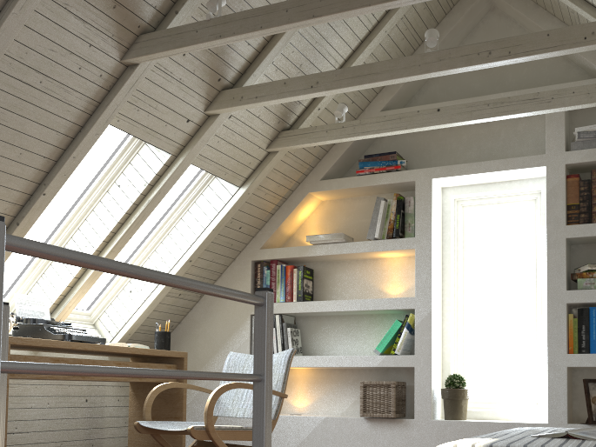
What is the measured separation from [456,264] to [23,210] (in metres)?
2.39

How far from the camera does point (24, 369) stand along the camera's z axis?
3.40 ft

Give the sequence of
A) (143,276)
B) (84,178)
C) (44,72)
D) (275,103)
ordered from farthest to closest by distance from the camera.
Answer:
(84,178) → (275,103) → (44,72) → (143,276)

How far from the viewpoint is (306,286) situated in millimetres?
4593

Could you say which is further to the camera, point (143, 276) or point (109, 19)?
point (109, 19)

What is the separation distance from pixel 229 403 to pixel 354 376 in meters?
1.11

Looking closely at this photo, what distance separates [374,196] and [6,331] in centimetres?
294

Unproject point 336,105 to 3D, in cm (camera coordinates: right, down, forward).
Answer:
(21, -63, 434)

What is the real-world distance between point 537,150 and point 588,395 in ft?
4.55

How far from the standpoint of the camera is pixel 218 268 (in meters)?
4.69

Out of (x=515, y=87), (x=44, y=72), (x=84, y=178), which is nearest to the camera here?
(x=44, y=72)

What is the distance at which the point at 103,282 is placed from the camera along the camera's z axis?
447 centimetres

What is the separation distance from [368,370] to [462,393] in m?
0.64

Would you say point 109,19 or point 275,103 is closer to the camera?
point 109,19

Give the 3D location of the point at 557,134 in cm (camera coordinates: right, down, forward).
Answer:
(133, -45, 406)

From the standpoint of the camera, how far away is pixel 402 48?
4.39 metres

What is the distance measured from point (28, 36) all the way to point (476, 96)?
2.60 meters

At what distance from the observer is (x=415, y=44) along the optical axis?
14.6ft

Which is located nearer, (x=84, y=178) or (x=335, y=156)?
(x=84, y=178)

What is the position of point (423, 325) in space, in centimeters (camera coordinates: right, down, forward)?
(68, 56, 415)

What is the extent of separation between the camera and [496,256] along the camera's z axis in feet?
14.5

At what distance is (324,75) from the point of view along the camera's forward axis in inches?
134

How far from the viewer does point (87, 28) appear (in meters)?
2.92
